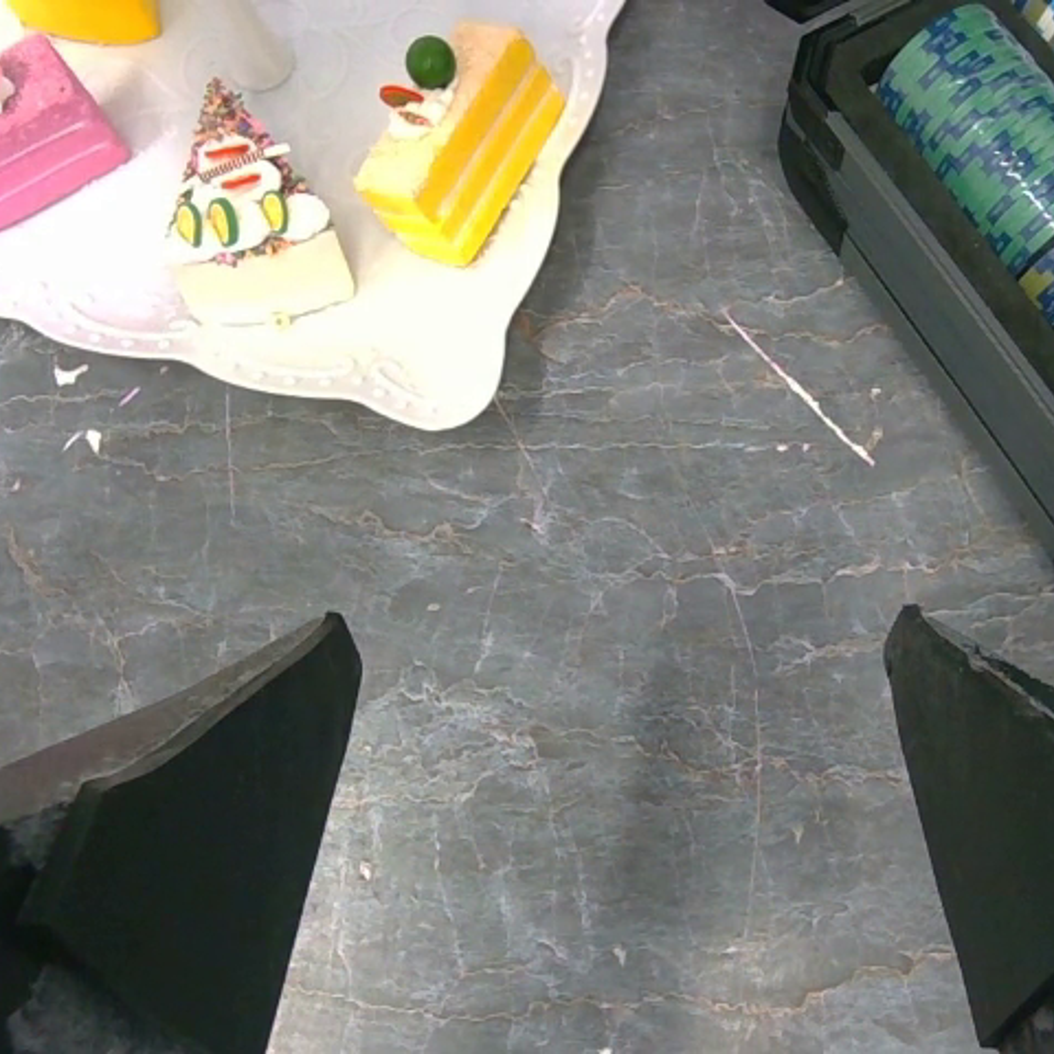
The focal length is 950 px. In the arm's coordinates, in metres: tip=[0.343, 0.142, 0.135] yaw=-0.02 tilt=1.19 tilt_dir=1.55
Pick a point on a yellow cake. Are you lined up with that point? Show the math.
Yellow cake: at (451, 159)
Where the gripper would land if lowered straight down: (632, 723)
Gap right in the image ≈ -0.051 m
Gap up in the image ≈ 0.156 m
Image right, in the arm's axes = (cos(yaw), sin(yaw)) = (cos(-0.02), sin(-0.02)) = (1.000, -0.020)
Image up, in the arm's axes = (-sin(yaw), cos(yaw)) = (0.020, 1.000)
Move = gap right × image right + gap up × image up = -0.051 × (1.000, -0.020) + 0.156 × (0.020, 1.000) = (-0.048, 0.157) m
Goal = tip + move = (0.343, 0.142) + (-0.048, 0.157) = (0.295, 0.299) m
Length of the move = √((-0.048)² + 0.157²) = 0.164 m
Lined up (within 0.02 m)? 0.164 ≥ 0.02, so no
